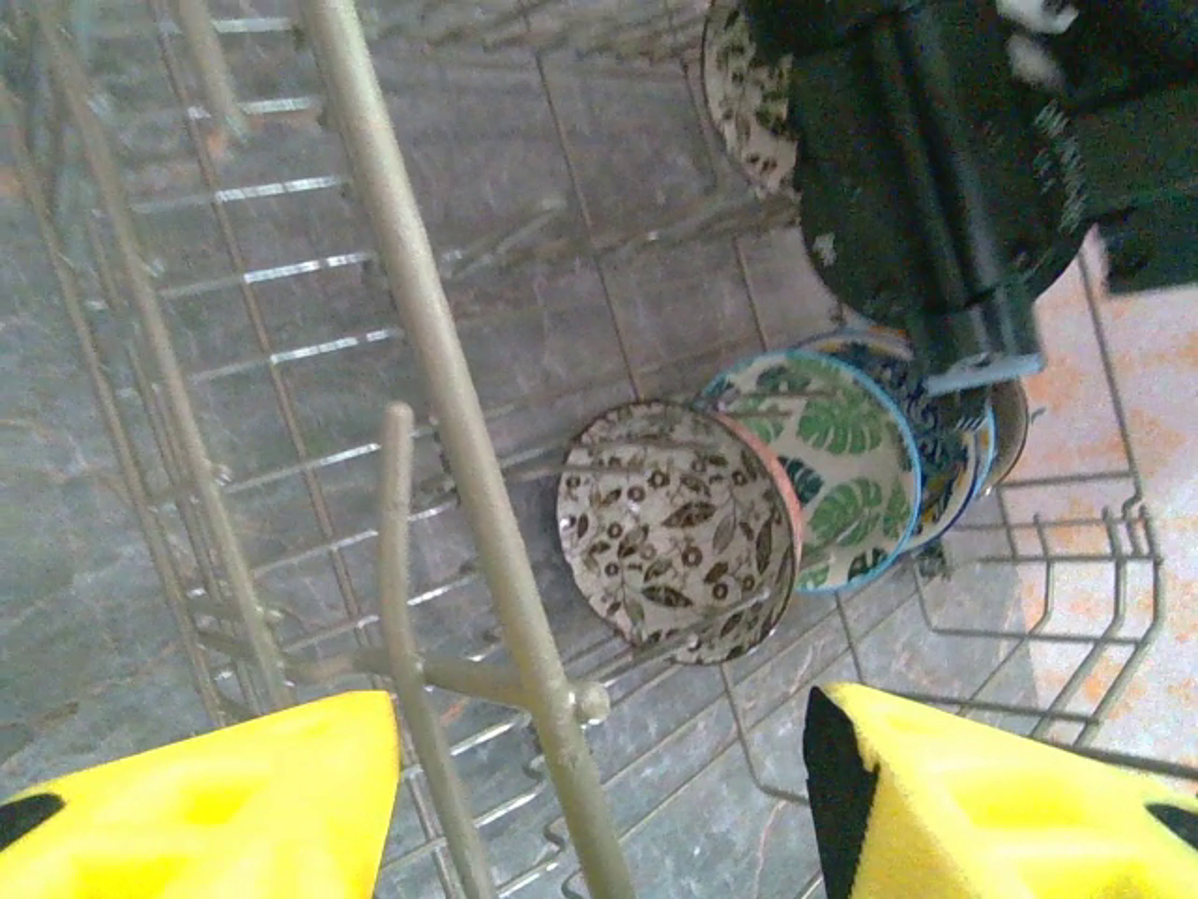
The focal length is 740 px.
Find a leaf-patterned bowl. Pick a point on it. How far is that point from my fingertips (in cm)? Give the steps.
Where the fingertips would meet: at (599, 724), depth: about 9.4 cm
Leaf-patterned bowl: at (676, 529), depth: about 36.4 cm
Forward = object depth - fingertip depth = 36.4 - 9.4 = 27.0 cm
Right of the fingertips: about 4.2 cm
Down from the fingertips: about 0.4 cm
Straight-line distance = sqrt(forward^2 + right^2 + down^2) = sqrt(27.0^2 + 4.2^2 + 0.4^2) = 27.3 cm
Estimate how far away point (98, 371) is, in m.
0.261
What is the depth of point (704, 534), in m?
0.357
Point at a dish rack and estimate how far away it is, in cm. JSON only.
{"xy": [214, 176], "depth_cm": 29.4}
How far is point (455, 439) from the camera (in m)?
0.075
